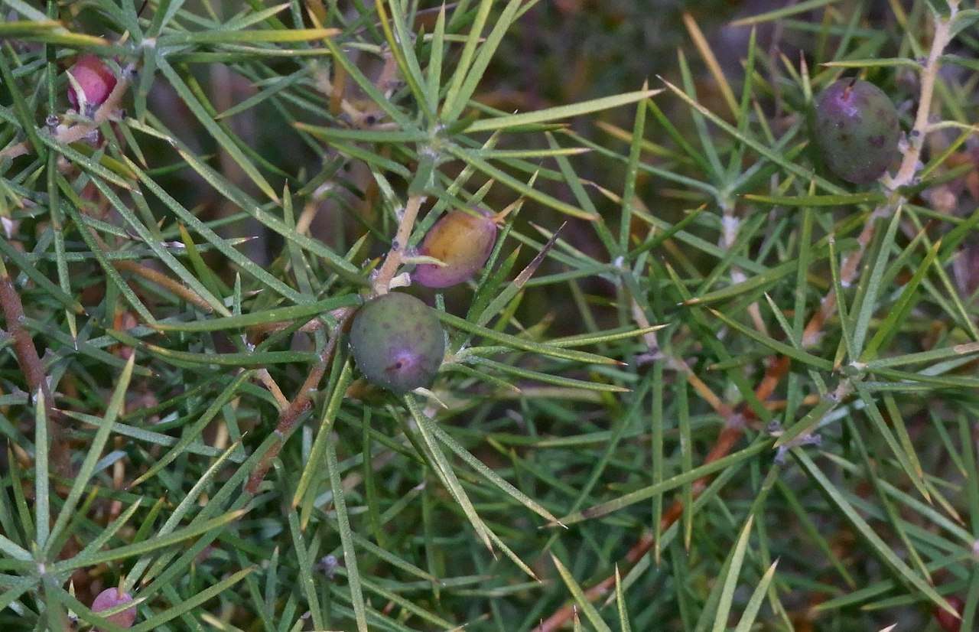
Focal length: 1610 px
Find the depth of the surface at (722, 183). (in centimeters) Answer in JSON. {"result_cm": 20.9}
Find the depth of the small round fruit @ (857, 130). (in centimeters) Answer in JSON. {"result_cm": 18.4}
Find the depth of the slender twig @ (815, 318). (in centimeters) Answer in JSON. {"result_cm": 20.0}
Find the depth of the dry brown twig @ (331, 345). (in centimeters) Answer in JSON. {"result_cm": 16.6}
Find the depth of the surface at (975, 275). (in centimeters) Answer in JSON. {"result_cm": 22.9}
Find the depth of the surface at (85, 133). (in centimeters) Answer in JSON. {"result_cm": 16.8}
